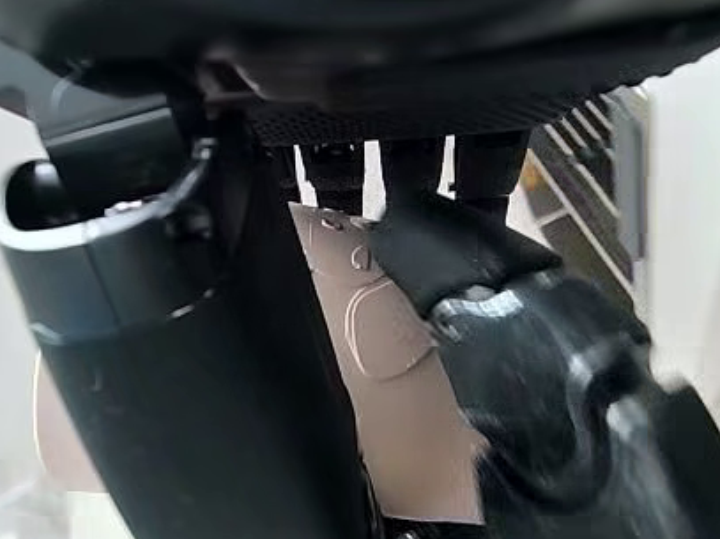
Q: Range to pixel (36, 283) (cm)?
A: 5.4cm
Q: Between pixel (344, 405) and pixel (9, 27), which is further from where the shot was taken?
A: pixel (344, 405)
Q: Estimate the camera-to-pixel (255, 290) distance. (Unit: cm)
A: 6.3cm
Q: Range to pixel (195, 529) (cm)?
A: 7.0cm
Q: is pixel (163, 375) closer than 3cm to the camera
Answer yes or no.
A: no
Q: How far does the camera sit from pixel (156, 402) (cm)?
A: 6.1cm
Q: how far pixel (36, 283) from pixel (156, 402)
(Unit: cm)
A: 1.9cm
